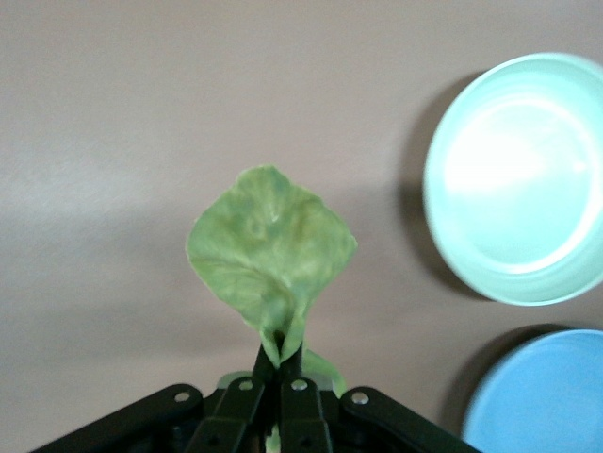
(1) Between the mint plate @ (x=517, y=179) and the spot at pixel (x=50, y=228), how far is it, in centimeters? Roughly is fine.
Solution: 37 centimeters
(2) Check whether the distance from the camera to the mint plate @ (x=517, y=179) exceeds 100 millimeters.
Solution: yes
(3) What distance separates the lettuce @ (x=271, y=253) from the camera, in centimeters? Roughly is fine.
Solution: 15 centimeters
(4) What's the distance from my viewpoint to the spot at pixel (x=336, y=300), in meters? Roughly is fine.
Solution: 0.30 meters
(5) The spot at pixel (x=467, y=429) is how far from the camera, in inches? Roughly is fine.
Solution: 12 inches
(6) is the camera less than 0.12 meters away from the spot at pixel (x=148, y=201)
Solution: no
